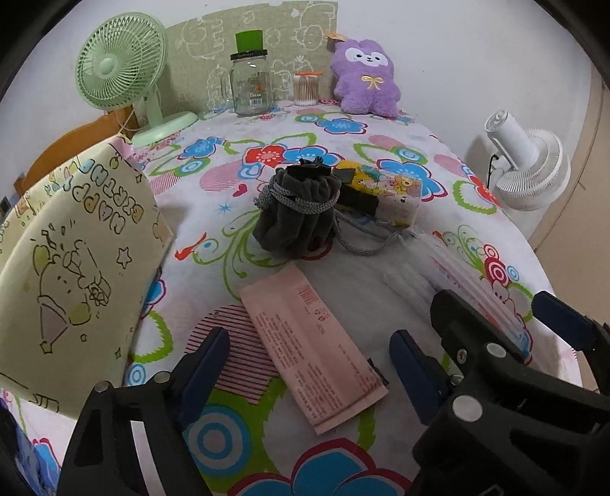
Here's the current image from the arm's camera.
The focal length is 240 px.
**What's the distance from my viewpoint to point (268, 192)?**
5.0 in

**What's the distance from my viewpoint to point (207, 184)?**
8.7 in

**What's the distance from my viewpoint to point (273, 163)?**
9.4 in

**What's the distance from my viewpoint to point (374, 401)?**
3.7 in

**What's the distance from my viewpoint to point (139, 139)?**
13.9 in

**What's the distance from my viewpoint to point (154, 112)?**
13.9 in

